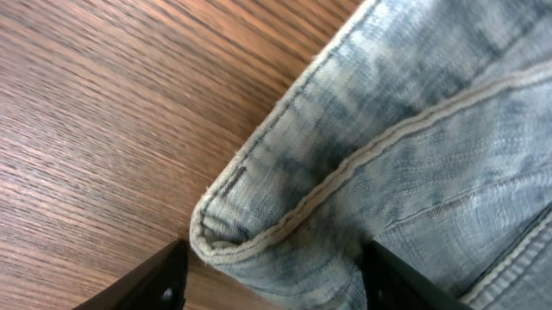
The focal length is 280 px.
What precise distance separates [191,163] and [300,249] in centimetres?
4.7

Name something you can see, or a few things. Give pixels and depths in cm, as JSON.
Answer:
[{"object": "jeans", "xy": [405, 146], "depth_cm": 9.1}]

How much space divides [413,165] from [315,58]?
48mm

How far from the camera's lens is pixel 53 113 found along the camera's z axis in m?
0.079

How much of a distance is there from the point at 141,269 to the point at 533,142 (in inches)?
5.23

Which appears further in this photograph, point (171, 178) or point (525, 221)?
point (525, 221)

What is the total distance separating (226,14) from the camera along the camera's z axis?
7.6cm

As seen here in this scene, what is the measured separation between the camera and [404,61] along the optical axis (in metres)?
0.085

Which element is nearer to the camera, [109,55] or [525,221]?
[109,55]

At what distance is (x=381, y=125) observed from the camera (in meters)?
0.090

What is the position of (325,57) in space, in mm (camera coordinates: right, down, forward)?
(15, -29, 83)

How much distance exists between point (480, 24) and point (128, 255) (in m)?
0.137

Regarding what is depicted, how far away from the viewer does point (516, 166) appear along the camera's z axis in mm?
101

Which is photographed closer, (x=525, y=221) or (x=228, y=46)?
(x=228, y=46)

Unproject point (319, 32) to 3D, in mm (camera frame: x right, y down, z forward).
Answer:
(12, -36, 80)

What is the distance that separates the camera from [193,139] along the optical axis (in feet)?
0.282

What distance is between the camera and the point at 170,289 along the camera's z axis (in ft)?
0.269

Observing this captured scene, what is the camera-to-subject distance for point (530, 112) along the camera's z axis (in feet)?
0.310
